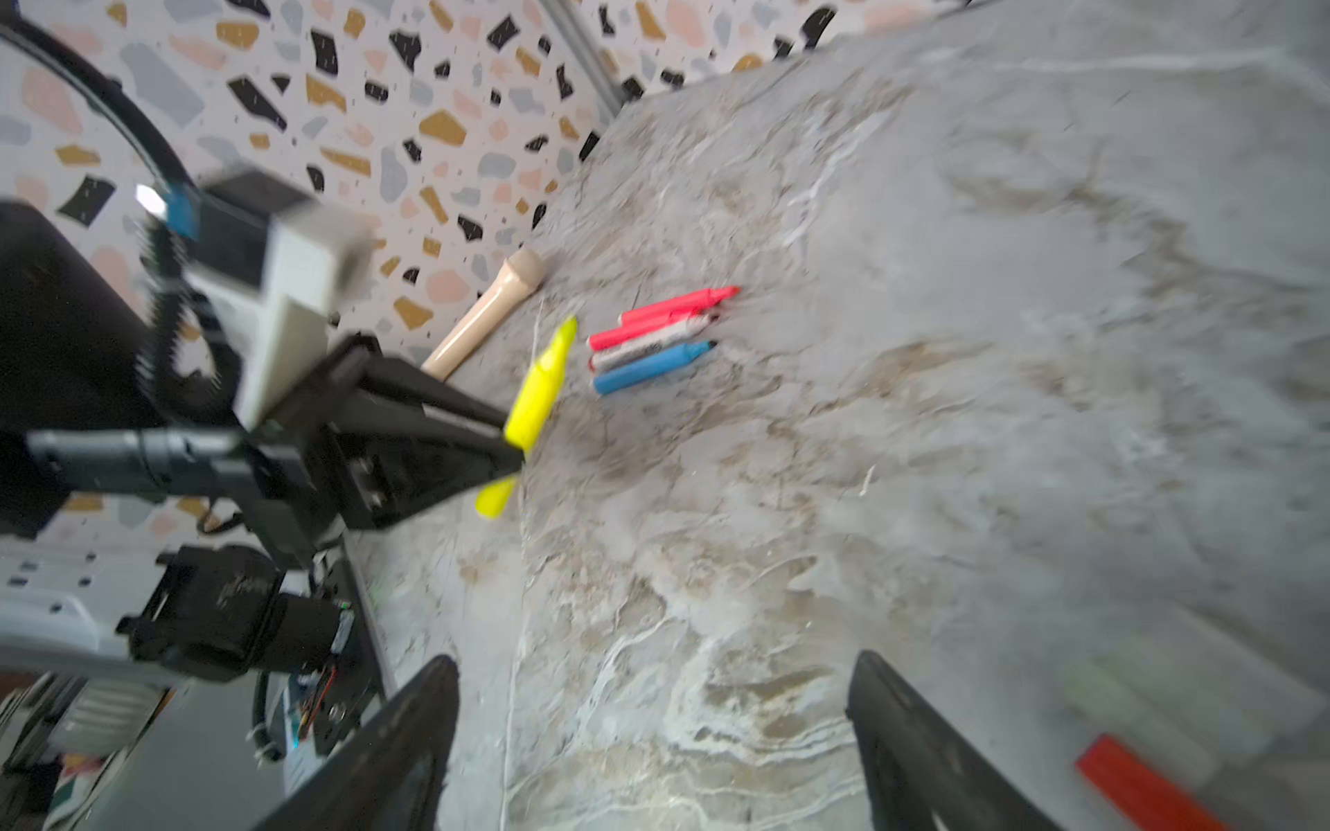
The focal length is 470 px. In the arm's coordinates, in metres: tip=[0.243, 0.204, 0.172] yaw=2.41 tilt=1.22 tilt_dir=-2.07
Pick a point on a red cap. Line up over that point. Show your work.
Red cap: at (1144, 784)
Spot straight below the gripper: (856, 758)
Error right in the image ≈ 0.089 m
Error up in the image ≈ -0.010 m
Image right, in the arm's axes = (cos(yaw), sin(yaw)) = (cos(2.41), sin(2.41)) = (-0.744, 0.668)
Image up, in the arm's axes = (-sin(yaw), cos(yaw)) = (-0.668, -0.744)
Move = error right × image right + error up × image up = 0.089 × (-0.744, 0.668) + (-0.010) × (-0.668, -0.744) = (-0.060, 0.067) m
Goal = tip + move = (0.243, 0.204) + (-0.060, 0.067) = (0.183, 0.271) m
Length of the move = √((-0.060)² + 0.067²) = 0.090 m
Lined up to begin with (within 0.02 m)? 0.090 ≥ 0.02, so no
